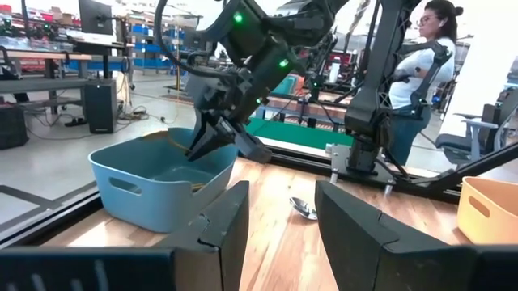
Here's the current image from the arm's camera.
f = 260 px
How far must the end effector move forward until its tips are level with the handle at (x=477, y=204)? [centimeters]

Roughly 22.2 cm

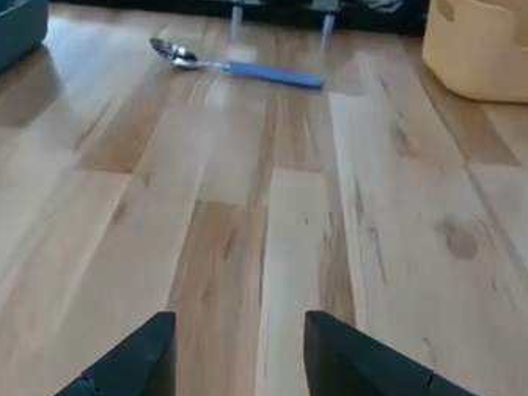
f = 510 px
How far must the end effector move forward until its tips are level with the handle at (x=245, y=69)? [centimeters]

Roughly 40.2 cm

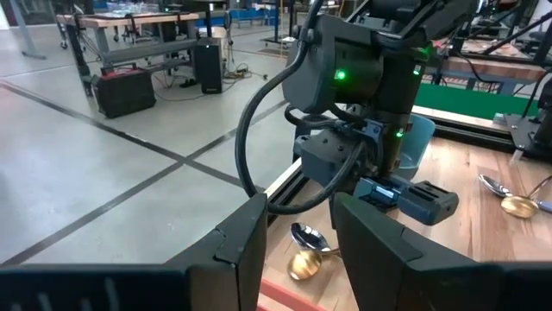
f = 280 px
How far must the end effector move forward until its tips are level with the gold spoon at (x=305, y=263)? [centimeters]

Roughly 15.8 cm

